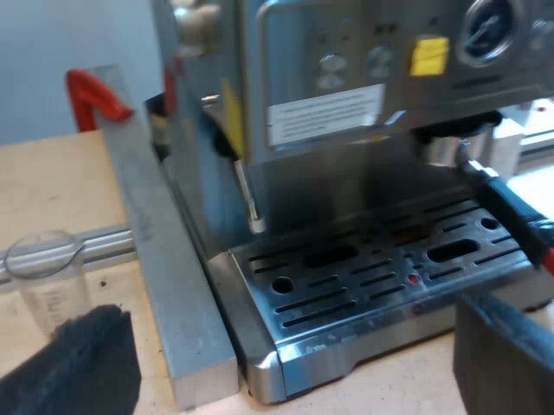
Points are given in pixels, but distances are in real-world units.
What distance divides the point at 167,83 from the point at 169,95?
0.01m

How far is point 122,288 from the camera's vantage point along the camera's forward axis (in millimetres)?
513

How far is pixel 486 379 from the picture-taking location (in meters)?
0.10

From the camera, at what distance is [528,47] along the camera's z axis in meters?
0.32

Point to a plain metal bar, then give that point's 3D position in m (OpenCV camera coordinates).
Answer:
(164,260), at (-0.107, 0.036, 0.474)

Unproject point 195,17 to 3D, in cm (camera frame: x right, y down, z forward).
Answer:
(-5.0, -11.5, 30.0)

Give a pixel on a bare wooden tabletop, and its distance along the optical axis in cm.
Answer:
(52,182), 63.7 cm

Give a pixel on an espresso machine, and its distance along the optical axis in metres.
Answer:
(363, 112), 0.299 metres

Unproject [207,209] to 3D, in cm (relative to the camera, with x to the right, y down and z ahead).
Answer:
(-6.5, -0.9, 44.5)

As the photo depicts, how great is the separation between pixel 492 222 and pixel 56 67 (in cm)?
97.9

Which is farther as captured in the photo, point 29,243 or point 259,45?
point 29,243

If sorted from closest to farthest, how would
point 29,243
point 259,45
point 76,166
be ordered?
1. point 259,45
2. point 29,243
3. point 76,166

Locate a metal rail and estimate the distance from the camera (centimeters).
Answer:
(107, 242), 52.1 centimeters

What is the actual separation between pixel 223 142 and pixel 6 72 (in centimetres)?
91.0

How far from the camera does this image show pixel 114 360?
105mm

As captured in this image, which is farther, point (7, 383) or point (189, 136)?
point (189, 136)

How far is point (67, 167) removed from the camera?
26.02 inches

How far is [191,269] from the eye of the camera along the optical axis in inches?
18.37

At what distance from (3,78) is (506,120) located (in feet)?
3.25

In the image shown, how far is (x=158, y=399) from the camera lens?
426 mm

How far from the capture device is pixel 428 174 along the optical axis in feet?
1.74
